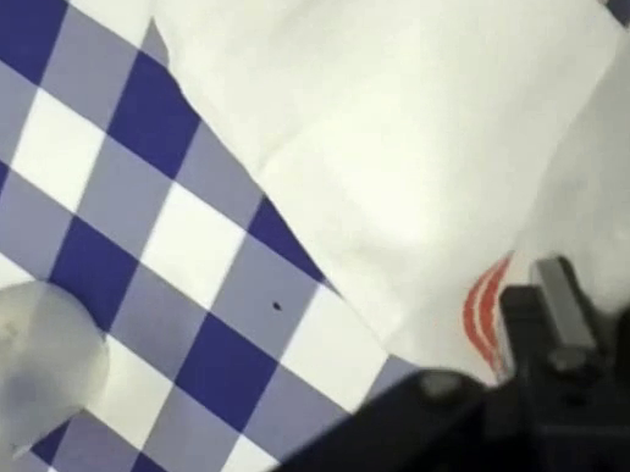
### The point at x=311, y=448 — depth?
11 cm or so.

### The point at x=78, y=112 — depth?
43 cm or so.

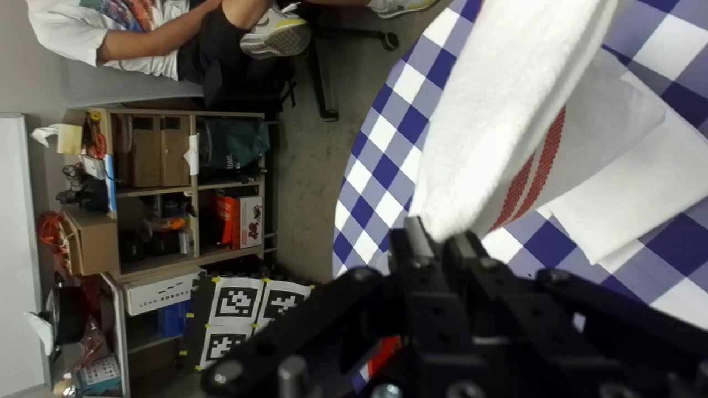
### The point at x=272, y=185 — depth?
232 cm or so.

### The point at x=322, y=70 — depth?
186 cm or so.

